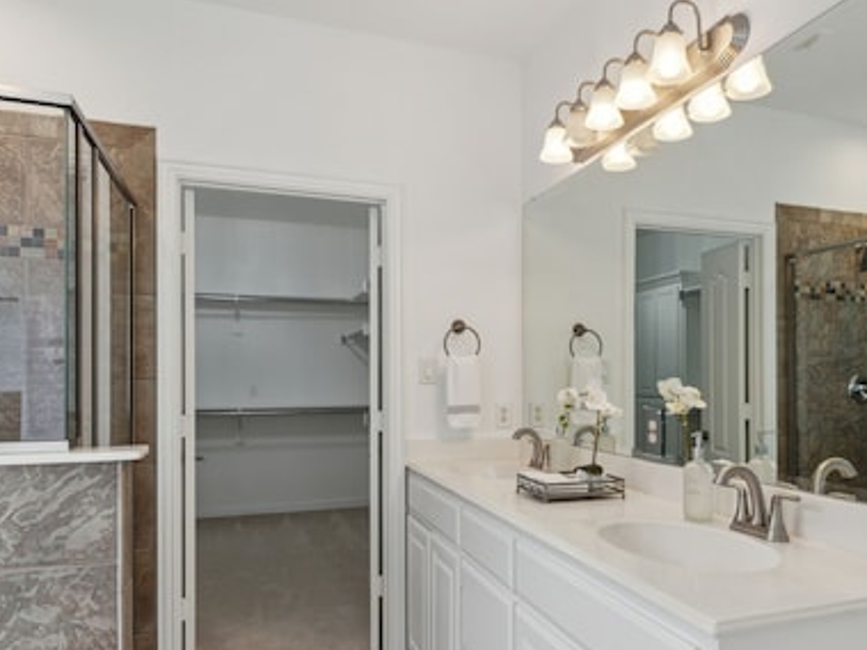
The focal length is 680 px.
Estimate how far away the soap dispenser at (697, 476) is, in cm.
176.9
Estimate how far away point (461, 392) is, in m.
2.783
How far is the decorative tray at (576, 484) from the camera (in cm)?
205.9
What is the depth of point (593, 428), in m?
2.275
